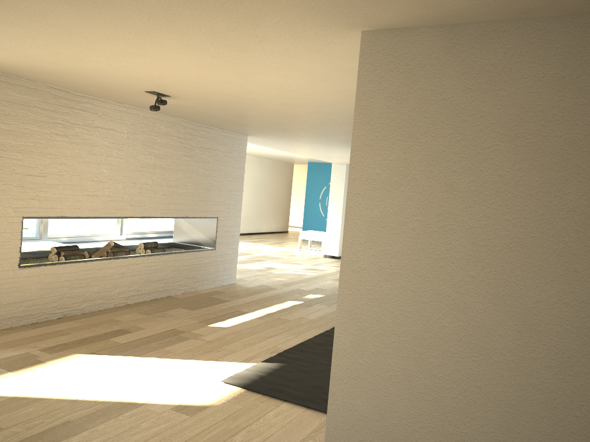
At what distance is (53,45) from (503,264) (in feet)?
8.44

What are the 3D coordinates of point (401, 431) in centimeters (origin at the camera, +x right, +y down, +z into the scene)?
(43, 88, 206)

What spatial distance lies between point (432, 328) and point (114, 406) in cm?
182

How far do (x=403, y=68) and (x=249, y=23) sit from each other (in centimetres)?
68

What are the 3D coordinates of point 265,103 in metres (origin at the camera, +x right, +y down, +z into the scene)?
(-0.24, -0.90, 4.14)

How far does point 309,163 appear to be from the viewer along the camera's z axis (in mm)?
14547

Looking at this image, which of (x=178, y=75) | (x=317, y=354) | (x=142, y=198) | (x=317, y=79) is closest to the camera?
(x=317, y=79)

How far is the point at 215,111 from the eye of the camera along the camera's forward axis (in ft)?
15.7

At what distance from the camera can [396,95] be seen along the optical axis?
208cm

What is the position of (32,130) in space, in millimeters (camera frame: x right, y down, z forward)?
(-2072, -660, 4033)

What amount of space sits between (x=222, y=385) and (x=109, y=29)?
2.16 m

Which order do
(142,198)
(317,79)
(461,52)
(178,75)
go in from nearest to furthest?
1. (461,52)
2. (317,79)
3. (178,75)
4. (142,198)

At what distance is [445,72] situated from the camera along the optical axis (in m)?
1.99

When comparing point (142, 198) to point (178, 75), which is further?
point (142, 198)

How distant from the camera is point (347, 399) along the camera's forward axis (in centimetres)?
217

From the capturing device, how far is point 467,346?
194 centimetres

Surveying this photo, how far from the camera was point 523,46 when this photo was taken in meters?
1.86

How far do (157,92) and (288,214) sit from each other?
12.3 metres

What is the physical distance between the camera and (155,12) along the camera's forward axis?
7.03 ft

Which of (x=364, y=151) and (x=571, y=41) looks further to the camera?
(x=364, y=151)

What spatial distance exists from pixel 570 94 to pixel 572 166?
253 millimetres

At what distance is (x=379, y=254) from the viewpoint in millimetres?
2110
